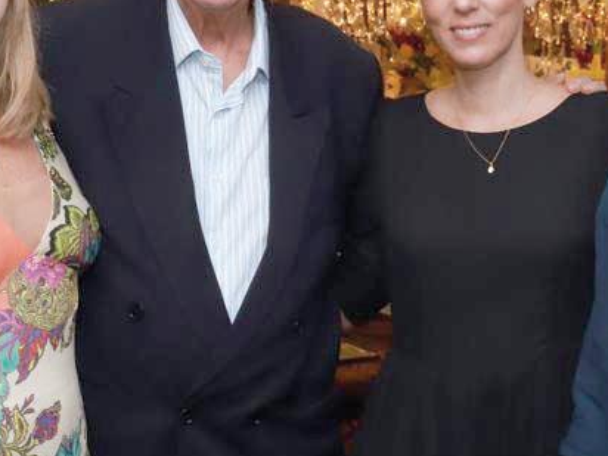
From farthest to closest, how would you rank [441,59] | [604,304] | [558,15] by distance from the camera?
[558,15] → [441,59] → [604,304]

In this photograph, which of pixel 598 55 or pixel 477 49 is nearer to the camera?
pixel 477 49

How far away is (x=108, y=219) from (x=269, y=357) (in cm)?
31

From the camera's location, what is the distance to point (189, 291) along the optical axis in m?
1.86

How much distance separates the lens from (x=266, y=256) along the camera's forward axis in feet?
6.25

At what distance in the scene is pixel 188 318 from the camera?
73.3 inches

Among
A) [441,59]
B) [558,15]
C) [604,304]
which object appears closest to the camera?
[604,304]

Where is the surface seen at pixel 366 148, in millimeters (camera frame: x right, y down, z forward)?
(100, -127, 2075)

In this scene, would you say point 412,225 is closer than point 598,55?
Yes

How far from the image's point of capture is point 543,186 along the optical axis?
6.19 ft

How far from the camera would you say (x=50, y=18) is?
201cm

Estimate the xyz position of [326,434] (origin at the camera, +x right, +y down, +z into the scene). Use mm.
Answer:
(36, 320, 2014)

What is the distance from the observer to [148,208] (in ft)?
6.14

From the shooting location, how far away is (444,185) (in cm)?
193

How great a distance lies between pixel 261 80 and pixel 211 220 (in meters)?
0.24

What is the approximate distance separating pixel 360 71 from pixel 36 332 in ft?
2.38

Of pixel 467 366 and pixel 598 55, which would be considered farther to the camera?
pixel 598 55

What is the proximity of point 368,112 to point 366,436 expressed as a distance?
0.52 metres

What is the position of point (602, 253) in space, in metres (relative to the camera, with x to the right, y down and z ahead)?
(0.40, 0.03, 1.75)

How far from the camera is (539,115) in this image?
1951mm

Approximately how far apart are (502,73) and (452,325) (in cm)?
40

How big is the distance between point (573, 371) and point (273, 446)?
0.46 meters

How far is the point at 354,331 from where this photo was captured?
4151 millimetres
